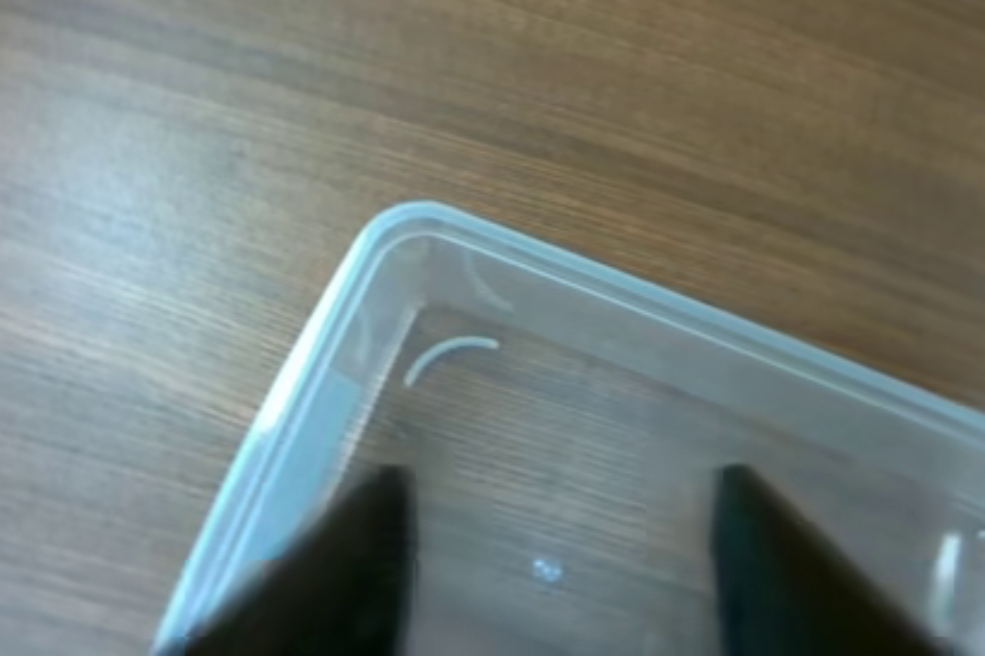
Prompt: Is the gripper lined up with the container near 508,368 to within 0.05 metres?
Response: No.

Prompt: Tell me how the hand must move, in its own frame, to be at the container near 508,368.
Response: Left: 0.026 metres, then down: 0.115 metres, then forward: 0.182 metres.

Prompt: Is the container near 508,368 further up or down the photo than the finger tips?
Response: Up.

